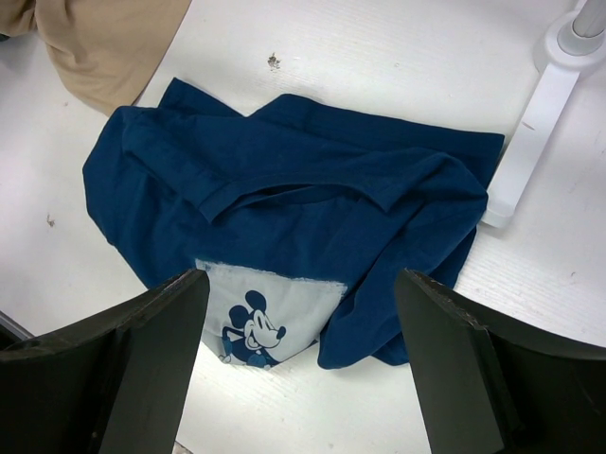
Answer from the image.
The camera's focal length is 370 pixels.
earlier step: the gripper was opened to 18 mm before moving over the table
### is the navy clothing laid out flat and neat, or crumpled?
crumpled

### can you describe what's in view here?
a rumpled navy garment with a white panel showing a mickey mouse print lies on a white surface. two dark gripper fingers reach in from the bottom, and there's some tan fabric at the top left. a white arm-like piece with a grey cylinder sits at the top right.

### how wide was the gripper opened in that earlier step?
18 mm

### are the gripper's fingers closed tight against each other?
no, they're apart

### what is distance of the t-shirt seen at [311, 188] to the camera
Looks like 15.2 inches.

